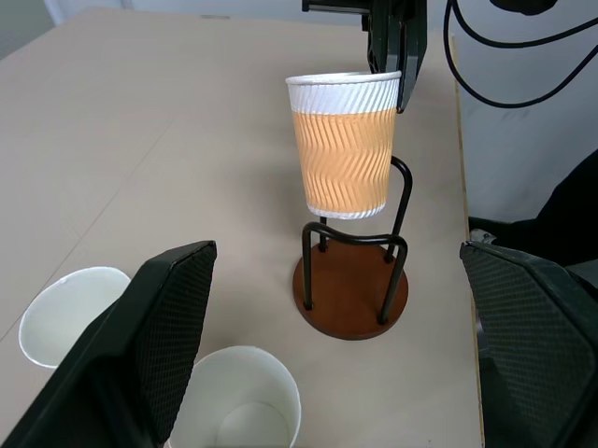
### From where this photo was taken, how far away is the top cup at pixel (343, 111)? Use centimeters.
The top cup at pixel (343, 111) sits 21.3 cm from the camera.

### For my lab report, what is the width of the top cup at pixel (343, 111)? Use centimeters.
A grasp on the top cup at pixel (343, 111) requires a jaw opening of about 6.1 cm.

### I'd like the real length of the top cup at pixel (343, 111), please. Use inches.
The longest measurement of the top cup at pixel (343, 111) is around 3.7 in.

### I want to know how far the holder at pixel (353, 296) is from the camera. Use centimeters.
The holder at pixel (353, 296) has a depth from the camera of 32.8 cm.

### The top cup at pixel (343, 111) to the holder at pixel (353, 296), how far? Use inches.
The vector from the top cup at pixel (343, 111) to the holder at pixel (353, 296) has a length of 6.9 in.

